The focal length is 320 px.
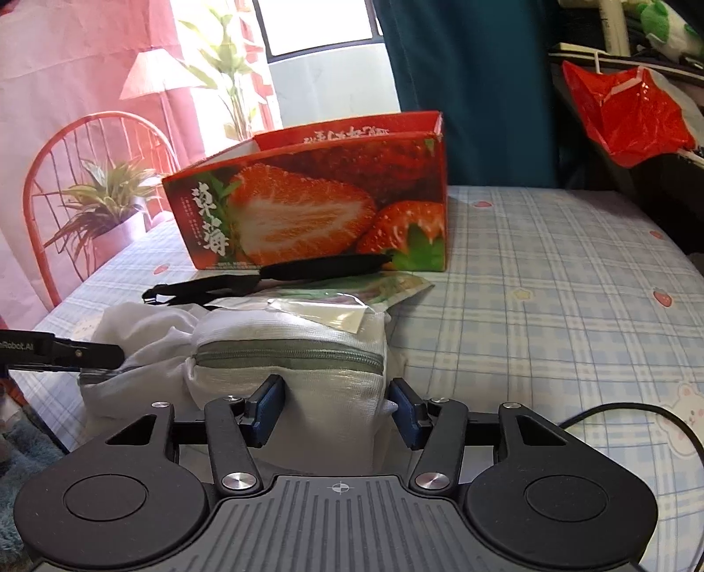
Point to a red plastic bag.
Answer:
(625, 110)

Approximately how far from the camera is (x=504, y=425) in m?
0.072

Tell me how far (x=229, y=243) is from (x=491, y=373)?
0.296 m

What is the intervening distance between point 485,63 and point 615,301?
0.418 metres

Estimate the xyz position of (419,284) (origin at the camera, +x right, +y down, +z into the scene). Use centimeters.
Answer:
(7.2, -2.1, 28.0)

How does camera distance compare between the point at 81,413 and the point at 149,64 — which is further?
the point at 149,64

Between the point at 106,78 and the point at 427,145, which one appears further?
the point at 106,78

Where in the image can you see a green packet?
[374, 286]

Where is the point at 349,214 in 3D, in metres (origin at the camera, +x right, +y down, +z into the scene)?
(0.012, -0.084, 0.287)

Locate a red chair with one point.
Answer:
(31, 188)

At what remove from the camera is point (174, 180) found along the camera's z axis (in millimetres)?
319

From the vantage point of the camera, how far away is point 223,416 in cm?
8.2

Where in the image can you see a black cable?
(636, 406)

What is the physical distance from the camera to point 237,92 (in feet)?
2.682

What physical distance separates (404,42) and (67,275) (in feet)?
2.430

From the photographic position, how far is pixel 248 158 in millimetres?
279

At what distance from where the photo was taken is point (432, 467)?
0.061 metres

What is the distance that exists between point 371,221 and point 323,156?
0.072 metres

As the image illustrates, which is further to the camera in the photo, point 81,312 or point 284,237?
point 81,312

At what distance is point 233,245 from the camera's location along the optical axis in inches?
13.92

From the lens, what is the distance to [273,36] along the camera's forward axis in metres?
1.598
